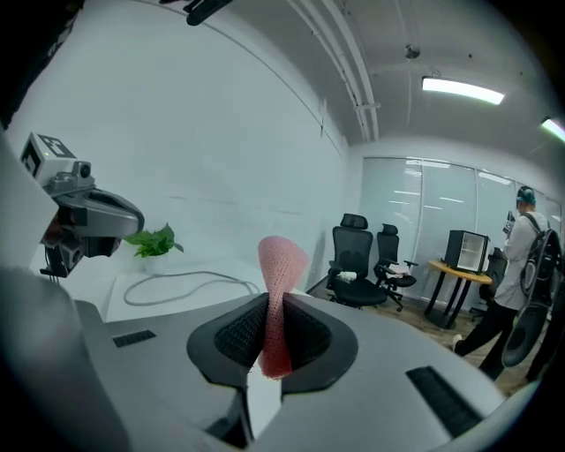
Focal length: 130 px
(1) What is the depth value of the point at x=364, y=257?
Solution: Looks like 1.44 meters.
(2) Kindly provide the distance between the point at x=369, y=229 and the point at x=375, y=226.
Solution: Roughly 0.13 meters.
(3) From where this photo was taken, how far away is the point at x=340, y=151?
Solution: Somewhere near 1.91 meters.
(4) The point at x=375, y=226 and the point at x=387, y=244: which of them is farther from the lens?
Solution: I think the point at x=375, y=226.
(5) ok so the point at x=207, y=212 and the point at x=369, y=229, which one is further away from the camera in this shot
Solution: That's the point at x=369, y=229.
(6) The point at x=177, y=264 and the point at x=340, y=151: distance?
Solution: It's about 2.47 meters.
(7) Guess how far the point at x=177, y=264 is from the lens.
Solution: 0.51 meters, roughly.
